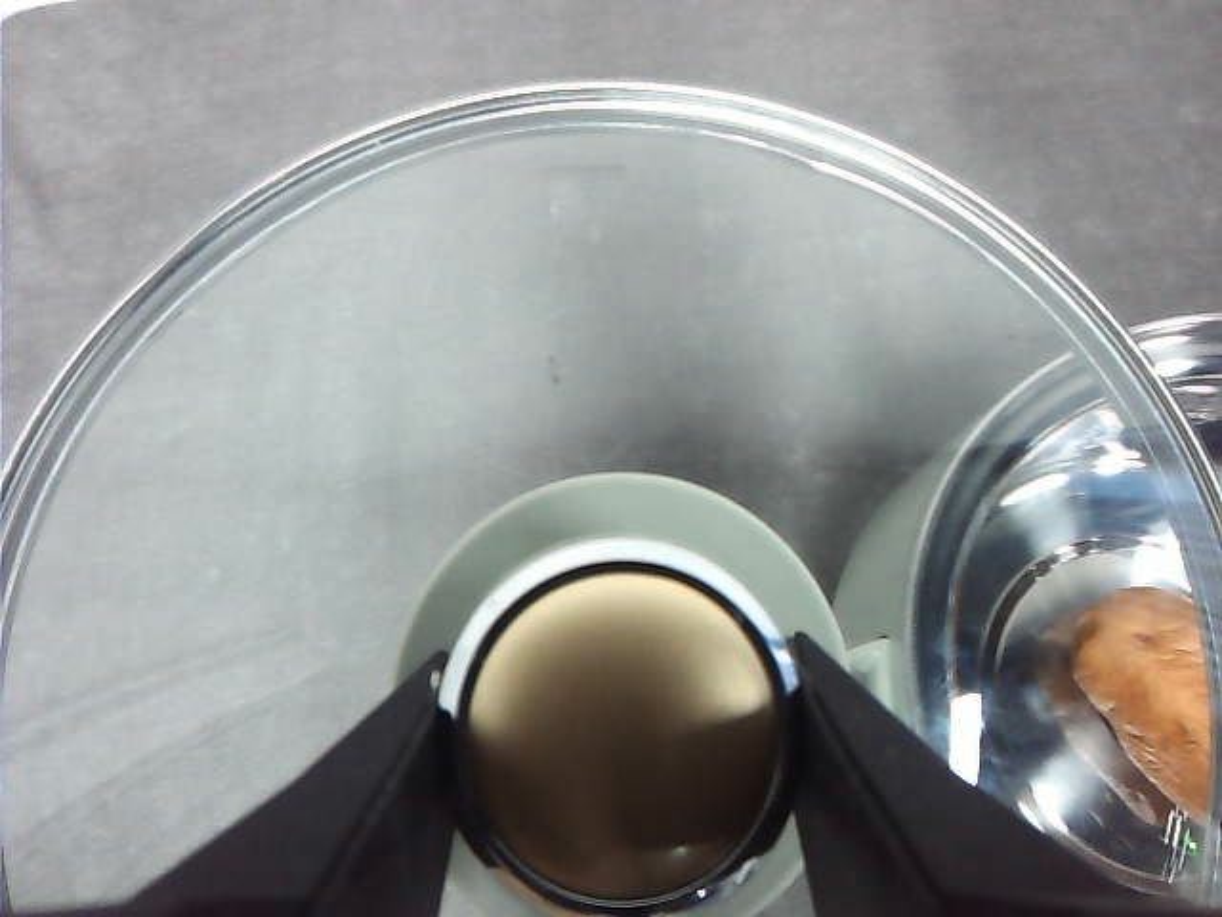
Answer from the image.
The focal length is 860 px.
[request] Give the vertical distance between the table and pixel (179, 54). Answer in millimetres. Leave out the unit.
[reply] 0
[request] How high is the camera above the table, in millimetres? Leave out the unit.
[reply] 404
